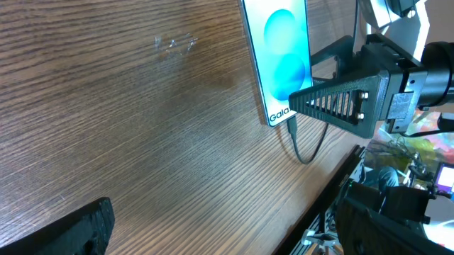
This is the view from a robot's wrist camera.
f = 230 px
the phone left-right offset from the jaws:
right 0.050m
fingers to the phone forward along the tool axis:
0.167m
